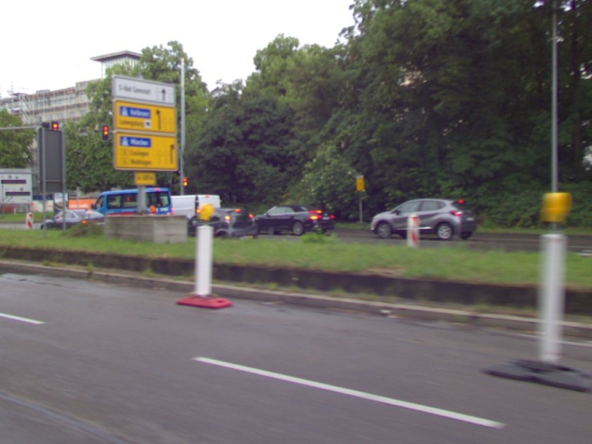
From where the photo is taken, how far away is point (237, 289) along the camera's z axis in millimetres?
11086

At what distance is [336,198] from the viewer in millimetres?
34465

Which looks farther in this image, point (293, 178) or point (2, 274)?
point (293, 178)

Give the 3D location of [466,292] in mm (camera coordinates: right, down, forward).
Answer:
(2405, 957, 8890)

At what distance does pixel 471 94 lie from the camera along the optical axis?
30.2 m

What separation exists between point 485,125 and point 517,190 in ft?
11.6

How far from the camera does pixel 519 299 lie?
8.40m

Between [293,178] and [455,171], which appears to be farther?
[293,178]

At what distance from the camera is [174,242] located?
16.4 m

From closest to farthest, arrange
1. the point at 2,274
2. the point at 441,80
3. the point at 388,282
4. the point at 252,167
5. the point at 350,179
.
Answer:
the point at 388,282 < the point at 2,274 < the point at 441,80 < the point at 350,179 < the point at 252,167

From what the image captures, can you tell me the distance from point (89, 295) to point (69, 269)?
3893 millimetres

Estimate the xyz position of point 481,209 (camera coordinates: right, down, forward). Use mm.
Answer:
(9150, -641, 31084)

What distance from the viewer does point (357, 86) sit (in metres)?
37.1

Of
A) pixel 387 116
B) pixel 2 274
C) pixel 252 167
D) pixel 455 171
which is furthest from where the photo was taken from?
pixel 252 167

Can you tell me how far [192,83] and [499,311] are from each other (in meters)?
61.7

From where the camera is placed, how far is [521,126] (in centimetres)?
3625

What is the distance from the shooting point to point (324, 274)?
1043 cm

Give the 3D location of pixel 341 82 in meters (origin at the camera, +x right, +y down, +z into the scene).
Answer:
(2.73, -8.16, 36.94)

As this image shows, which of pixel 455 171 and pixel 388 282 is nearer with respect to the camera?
pixel 388 282

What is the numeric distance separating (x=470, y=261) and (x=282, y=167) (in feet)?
105

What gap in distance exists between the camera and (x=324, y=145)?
38.0 meters

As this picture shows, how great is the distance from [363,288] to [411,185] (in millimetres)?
22429

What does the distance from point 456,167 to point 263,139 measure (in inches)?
593
